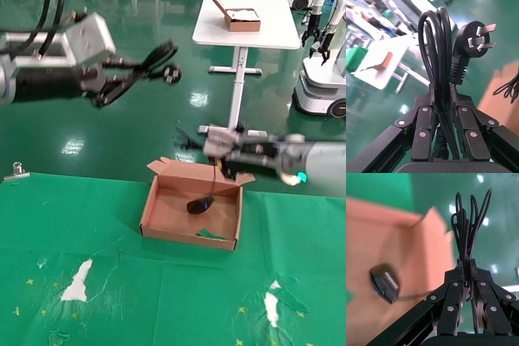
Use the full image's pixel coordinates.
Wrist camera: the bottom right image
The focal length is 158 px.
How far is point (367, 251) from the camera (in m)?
0.32
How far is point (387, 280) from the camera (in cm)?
32.4
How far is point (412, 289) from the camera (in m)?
0.37
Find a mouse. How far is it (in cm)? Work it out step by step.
Position in the image: (385, 282)
Edges: (374, 288), (398, 279)
Size in the image = √((398 − 374)² + (288 − 279)²) = 26 px
Physical size ≈ 5.1 cm
Depth = focal length × physical size ÷ size in the image = 158 × 5.1 ÷ 26 = 31.0 cm
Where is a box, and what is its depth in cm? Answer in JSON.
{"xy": [348, 241], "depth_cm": 30.0}
